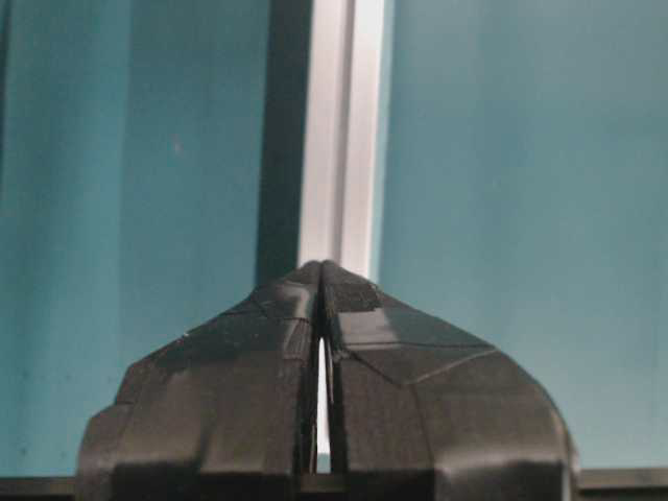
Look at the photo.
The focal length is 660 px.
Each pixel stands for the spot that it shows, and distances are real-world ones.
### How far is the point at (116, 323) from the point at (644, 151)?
29 cm

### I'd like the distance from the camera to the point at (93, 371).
34 cm

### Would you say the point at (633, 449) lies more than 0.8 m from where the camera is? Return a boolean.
false

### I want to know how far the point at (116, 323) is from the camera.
34 cm

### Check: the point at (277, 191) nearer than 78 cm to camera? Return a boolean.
true

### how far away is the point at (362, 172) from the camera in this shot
29 cm

